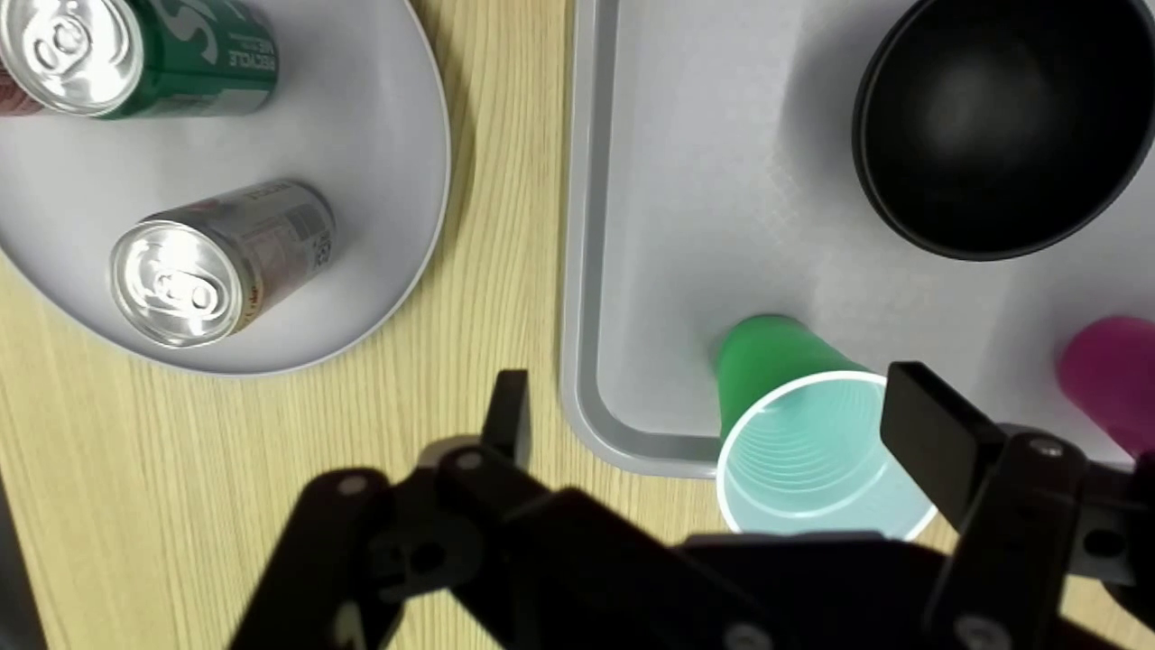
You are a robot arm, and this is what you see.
Input: Someone meant to say 'the left one' of the green cup and the green Sprite can near (114, 60), as the camera sees them, but said 'the right one' by mistake. Which did they intend, the green Sprite can near (114, 60) or the green cup?
A) the green cup
B) the green Sprite can
Output: B)
Input: Splitting the image down the middle and listing items per half, on which half's list, left or right, does the silver can near (218, 255) appear?
A) left
B) right
Output: A)
